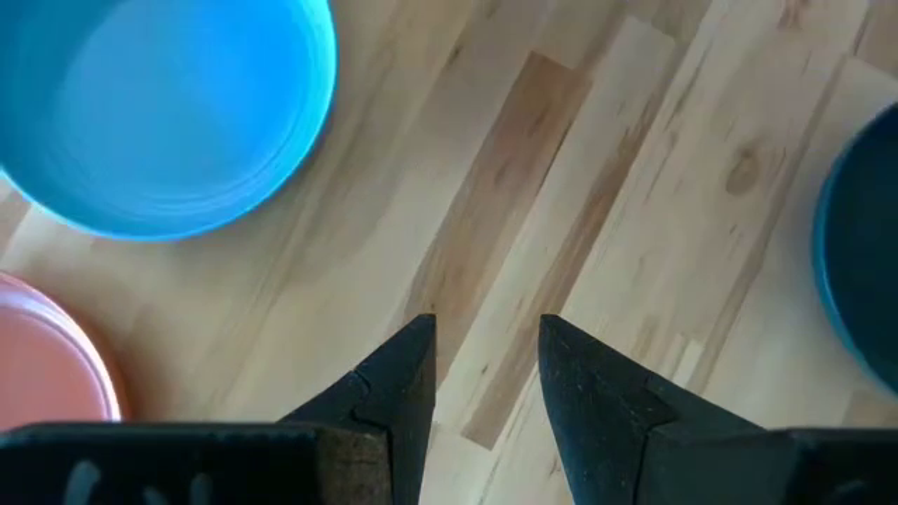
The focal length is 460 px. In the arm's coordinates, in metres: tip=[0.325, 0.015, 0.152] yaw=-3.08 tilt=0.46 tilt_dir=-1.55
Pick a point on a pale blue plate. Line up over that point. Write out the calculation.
Pale blue plate: pixel (166, 93)
Going straight down, the gripper lands at: (465, 319)
Gap right in the image ≈ -0.179 m
Gap up in the image ≈ 0.135 m
Image right, in the arm's axes = (cos(yaw), sin(yaw)) = (cos(-3.08), sin(-3.08)) = (-0.998, -0.062)
Image up, in the arm's axes = (-sin(yaw), cos(yaw)) = (0.062, -0.998)
Move = gap right * image right + gap up * image up = -0.179 * (-0.998, -0.062) + 0.135 * (0.062, -0.998) = (0.187, -0.124) m
Goal = tip + move = (0.325, 0.015) + (0.187, -0.124) = (0.512, -0.109) m
Distance to move = sqrt(0.187^2 + (-0.124)^2) = 0.224 m
Lined up already (within 0.02 m)? 0.224 >= 0.02, so no
